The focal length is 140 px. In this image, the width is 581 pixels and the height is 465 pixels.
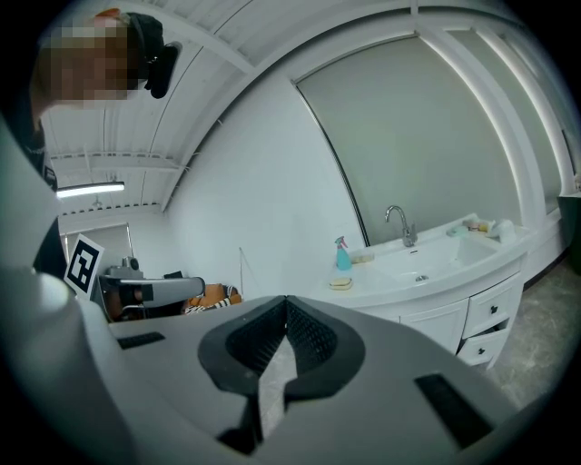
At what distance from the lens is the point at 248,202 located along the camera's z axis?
4.252 ft

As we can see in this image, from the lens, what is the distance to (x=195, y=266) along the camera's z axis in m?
2.22

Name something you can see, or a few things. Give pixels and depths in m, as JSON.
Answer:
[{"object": "chrome faucet", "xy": [408, 238], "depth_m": 0.622}, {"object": "teal spray bottle", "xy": [341, 254], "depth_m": 0.762}]

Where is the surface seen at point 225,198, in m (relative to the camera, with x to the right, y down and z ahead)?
(-0.734, -0.360, 1.472)

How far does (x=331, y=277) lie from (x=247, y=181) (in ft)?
3.69

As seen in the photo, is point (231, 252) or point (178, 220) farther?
point (178, 220)

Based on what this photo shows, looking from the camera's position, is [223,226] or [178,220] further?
[178,220]

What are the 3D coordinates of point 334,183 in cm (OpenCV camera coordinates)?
(30.4, -31.1, 87.8)

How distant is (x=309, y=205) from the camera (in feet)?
3.27

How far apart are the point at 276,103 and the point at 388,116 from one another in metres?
0.96

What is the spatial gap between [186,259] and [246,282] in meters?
1.91

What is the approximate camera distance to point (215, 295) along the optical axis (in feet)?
5.13

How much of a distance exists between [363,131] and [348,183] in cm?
43.8

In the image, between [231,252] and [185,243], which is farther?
[185,243]

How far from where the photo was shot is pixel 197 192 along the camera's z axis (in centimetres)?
181.8

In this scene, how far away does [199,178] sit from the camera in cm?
175.5

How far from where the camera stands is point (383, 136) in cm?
79.0

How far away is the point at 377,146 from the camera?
831 mm
